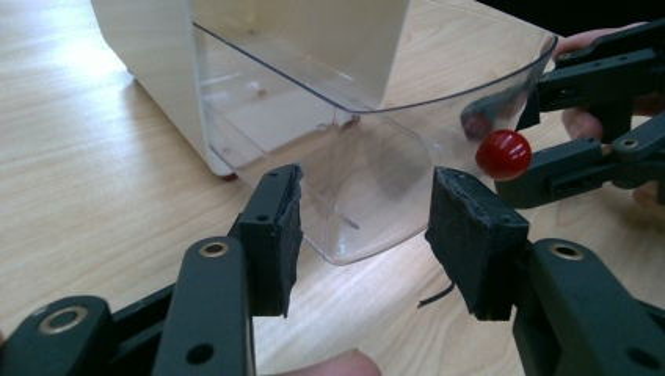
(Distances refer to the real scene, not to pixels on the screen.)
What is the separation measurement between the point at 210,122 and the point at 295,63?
155mm

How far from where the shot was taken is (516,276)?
2.75 inches

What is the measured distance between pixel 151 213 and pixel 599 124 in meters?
0.240

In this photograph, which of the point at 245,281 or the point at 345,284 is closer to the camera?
the point at 245,281

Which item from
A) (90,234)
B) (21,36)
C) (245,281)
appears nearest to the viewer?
(245,281)

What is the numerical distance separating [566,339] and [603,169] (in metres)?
0.114

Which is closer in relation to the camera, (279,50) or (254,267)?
(254,267)

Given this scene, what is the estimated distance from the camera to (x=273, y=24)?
0.323m

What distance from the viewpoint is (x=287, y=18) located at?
30.8 cm

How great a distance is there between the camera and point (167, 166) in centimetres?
19.2

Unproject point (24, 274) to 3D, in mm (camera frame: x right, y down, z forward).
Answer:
(-127, 36, 139)

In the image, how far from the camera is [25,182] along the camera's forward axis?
0.559 feet

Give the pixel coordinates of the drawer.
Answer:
(353, 195)

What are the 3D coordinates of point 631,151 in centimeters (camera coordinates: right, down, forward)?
(11.0, -1.4, 12.5)

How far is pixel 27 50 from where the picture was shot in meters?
0.250

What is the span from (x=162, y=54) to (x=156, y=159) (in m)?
0.059

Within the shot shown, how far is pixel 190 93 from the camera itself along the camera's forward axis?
16.0 cm

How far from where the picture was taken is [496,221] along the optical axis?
0.069 metres
